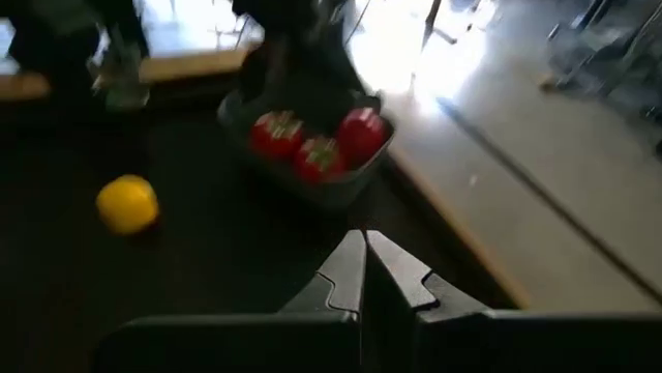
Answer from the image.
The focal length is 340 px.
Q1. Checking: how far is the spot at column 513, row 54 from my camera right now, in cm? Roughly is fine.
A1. Depth: 285 cm.

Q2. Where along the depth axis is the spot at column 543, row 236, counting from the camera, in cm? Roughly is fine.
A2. About 155 cm.

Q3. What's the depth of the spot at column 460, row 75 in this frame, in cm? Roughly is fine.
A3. Estimated at 252 cm.

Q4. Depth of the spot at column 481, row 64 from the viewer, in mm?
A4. Somewhere near 2669 mm.

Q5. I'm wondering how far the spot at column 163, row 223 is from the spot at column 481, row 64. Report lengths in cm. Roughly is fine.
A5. It comes to 284 cm.

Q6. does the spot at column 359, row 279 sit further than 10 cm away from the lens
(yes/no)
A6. No.

